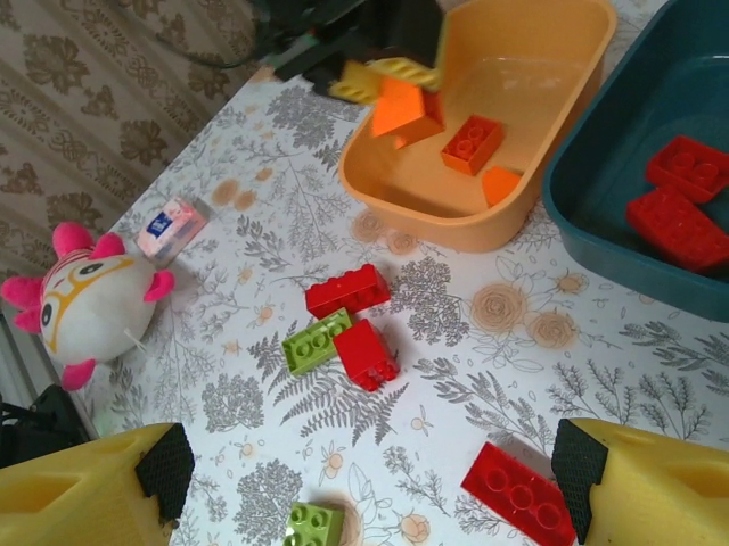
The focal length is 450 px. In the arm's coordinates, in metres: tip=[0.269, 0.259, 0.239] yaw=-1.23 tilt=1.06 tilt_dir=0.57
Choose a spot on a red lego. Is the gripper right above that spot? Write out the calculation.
Red lego: at (507, 486)
Going straight down, the gripper lands at: (507, 513)
Error right in the image ~ 0.003 m
Error up in the image ~ 0.014 m
Image right, in the arm's axes = (cos(yaw), sin(yaw)) = (cos(-1.23), sin(-1.23)) = (0.334, -0.942)
Image up, in the arm's axes = (-sin(yaw), cos(yaw)) = (0.942, 0.334)
Move = error right * image right + error up * image up = 0.003 * (0.334, -0.942) + 0.014 * (0.942, 0.334) = (0.014, 0.002) m
Target = tip + move = (0.269, 0.259) + (0.014, 0.002) = (0.283, 0.261) m
Distance to move = sqrt(0.014**2 + 0.002**2) = 0.014 m
Lined up (within 0.02 m)? 0.014 < 0.02, so yes
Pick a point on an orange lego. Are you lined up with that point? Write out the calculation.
Orange lego: at (480, 137)
Going straight down, the gripper lands at: (507, 513)
Error right in the image ~ 0.029 m (measured parallel to the ground, though from here the point appears left of the landing spot)
Error up in the image ~ 0.287 m
Image right, in the arm's axes = (cos(yaw), sin(yaw)) = (cos(-1.23), sin(-1.23)) = (0.334, -0.942)
Image up, in the arm's axes = (-sin(yaw), cos(yaw)) = (0.942, 0.334)
Move = error right * image right + error up * image up = 0.029 * (0.334, -0.942) + 0.287 * (0.942, 0.334) = (0.280, 0.069) m
Target = tip + move = (0.269, 0.259) + (0.280, 0.069) = (0.549, 0.328) m
Distance to move = sqrt(0.280**2 + 0.069**2) = 0.288 m
Lined up (within 0.02 m)? 0.288 >= 0.02, so no
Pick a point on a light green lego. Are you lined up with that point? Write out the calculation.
Light green lego: at (308, 349)
Going straight down, the gripper lands at: (507, 513)
Error right in the image ~ -0.140 m
Error up in the image ~ 0.127 m
Image right, in the arm's axes = (cos(yaw), sin(yaw)) = (cos(-1.23), sin(-1.23)) = (0.334, -0.942)
Image up, in the arm's axes = (-sin(yaw), cos(yaw)) = (0.942, 0.334)
Move = error right * image right + error up * image up = -0.140 * (0.334, -0.942) + 0.127 * (0.942, 0.334) = (0.073, 0.174) m
Target = tip + move = (0.269, 0.259) + (0.073, 0.174) = (0.342, 0.433) m
Distance to move = sqrt(0.073**2 + 0.174**2) = 0.189 m
Lined up (within 0.02 m)? 0.189 >= 0.02, so no
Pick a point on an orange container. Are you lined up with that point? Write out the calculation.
Orange container: at (522, 57)
Going straight down, the gripper lands at: (507, 513)
Error right in the image ~ 0.085 m
Error up in the image ~ 0.393 m
Image right, in the arm's axes = (cos(yaw), sin(yaw)) = (cos(-1.23), sin(-1.23)) = (0.334, -0.942)
Image up, in the arm's axes = (-sin(yaw), cos(yaw)) = (0.942, 0.334)
Move = error right * image right + error up * image up = 0.085 * (0.334, -0.942) + 0.393 * (0.942, 0.334) = (0.399, 0.051) m
Target = tip + move = (0.269, 0.259) + (0.399, 0.051) = (0.668, 0.310) m
Distance to move = sqrt(0.399**2 + 0.051**2) = 0.402 m
Lined up (within 0.02 m)? 0.402 >= 0.02, so no
